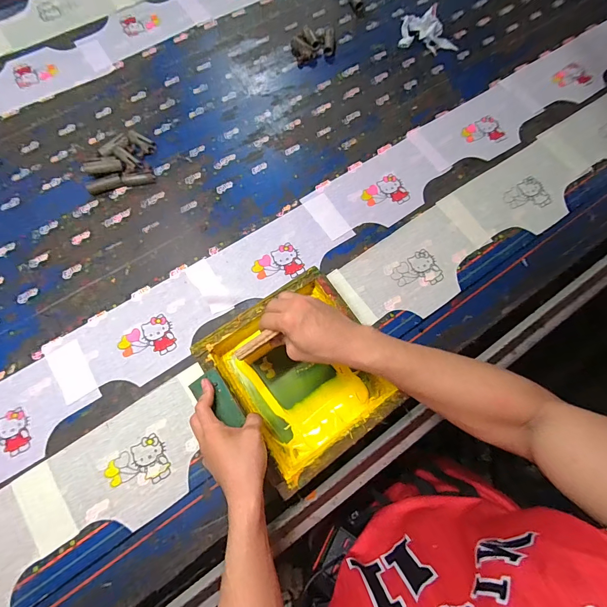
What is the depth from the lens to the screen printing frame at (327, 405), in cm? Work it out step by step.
Opposite edges: (247, 308), (342, 454)
Actual size parallel to the image plane ≈ 26.2 cm
Size in the image = √((342 − 247)² + (454 − 308)²) = 174 px
Focal length ≈ 330 px
Depth = focal length × actual size / size in the image = 330 × 26.2 / 174 = 49.7 cm
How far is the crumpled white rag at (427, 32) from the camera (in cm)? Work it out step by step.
Opposite edges: (397, 46), (456, 46)
Actual size parallel to the image plane ≈ 12.6 cm
Size in the image = 456 − 397 = 59 px
Depth = focal length × actual size / size in the image = 330 × 12.6 / 59 = 70.5 cm
